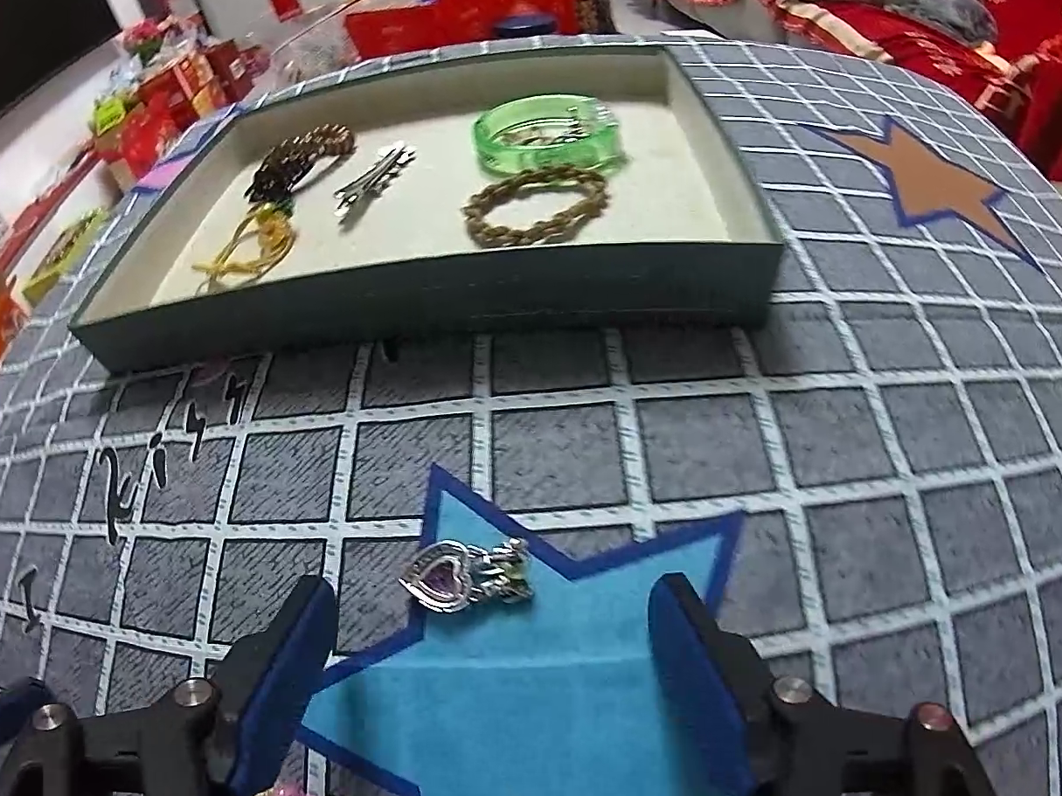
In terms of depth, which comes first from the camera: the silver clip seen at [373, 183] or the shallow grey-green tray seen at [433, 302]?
In this photo, of the silver clip seen at [373, 183] and the shallow grey-green tray seen at [433, 302], the one closer to the camera is the shallow grey-green tray.
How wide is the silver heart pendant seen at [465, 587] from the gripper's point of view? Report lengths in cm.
The silver heart pendant seen at [465, 587] is approximately 1.7cm in width.
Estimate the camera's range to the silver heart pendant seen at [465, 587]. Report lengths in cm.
From where the picture was taken, the silver heart pendant seen at [465, 587] is about 13.0cm away.
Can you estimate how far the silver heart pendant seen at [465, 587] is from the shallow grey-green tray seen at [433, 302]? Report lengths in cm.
The silver heart pendant seen at [465, 587] lies at a distance from the shallow grey-green tray seen at [433, 302] of about 9.1cm.
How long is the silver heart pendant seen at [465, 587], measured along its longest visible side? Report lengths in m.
Physically, the silver heart pendant seen at [465, 587] is about 0.034m in length.
